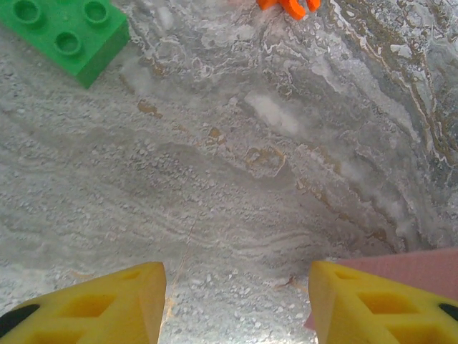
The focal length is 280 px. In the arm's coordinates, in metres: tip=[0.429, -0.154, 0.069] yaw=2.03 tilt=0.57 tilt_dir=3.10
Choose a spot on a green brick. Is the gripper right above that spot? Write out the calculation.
Green brick: pixel (80, 34)
Going straight down, the gripper lands at: (207, 247)
Error right in the image ≈ -0.055 m
Error up in the image ≈ 0.089 m
Image right, in the arm's axes = (cos(yaw), sin(yaw)) = (cos(2.03), sin(2.03)) = (-0.443, 0.896)
Image up, in the arm's axes = (-sin(yaw), cos(yaw)) = (-0.896, -0.443)
Move = error right × image right + error up × image up = -0.055 × (-0.443, 0.896) + 0.089 × (-0.896, -0.443) = (-0.055, -0.089) m
New position = tip + move = (0.429, -0.154) + (-0.055, -0.089) = (0.374, -0.243) m
Length of the move = √((-0.055)² + (-0.089)²) = 0.105 m
Lined up (within 0.02 m)? 0.105 ≥ 0.02, so no
